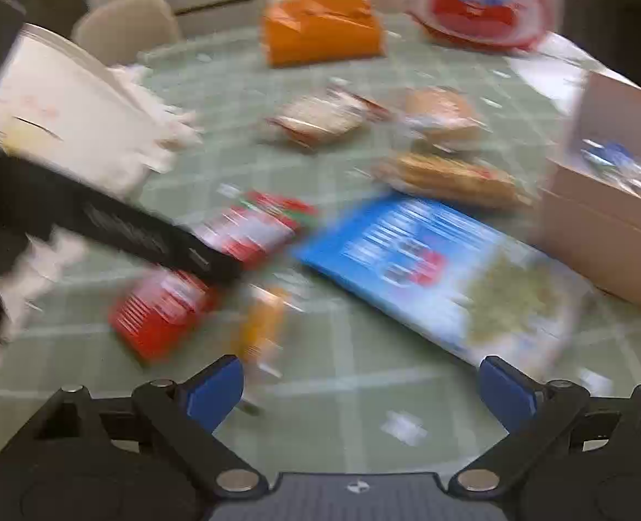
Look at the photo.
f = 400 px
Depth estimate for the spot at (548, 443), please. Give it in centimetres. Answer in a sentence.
The camera sees the spot at (548, 443) at a depth of 6.0 cm.

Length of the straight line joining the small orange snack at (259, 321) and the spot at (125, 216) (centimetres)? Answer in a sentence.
The real-world distance between the small orange snack at (259, 321) and the spot at (125, 216) is approximately 9.1 cm.

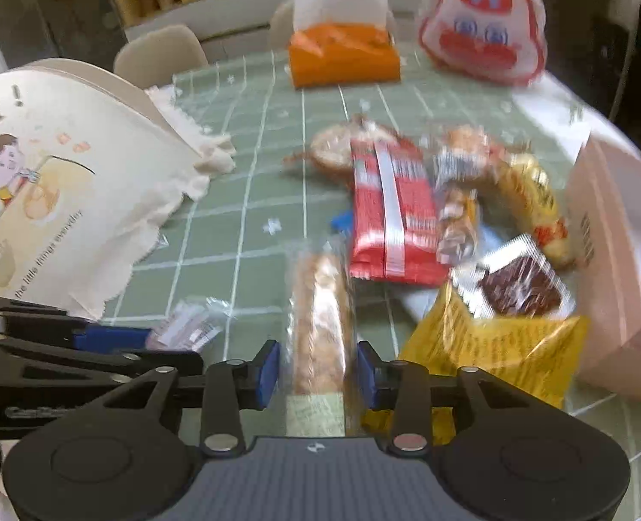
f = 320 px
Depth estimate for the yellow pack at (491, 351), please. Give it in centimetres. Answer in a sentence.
The camera sees the yellow pack at (491, 351) at a depth of 12.5 cm.

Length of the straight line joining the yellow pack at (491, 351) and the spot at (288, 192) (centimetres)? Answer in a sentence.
The real-world distance between the yellow pack at (491, 351) and the spot at (288, 192) is approximately 20.2 cm.

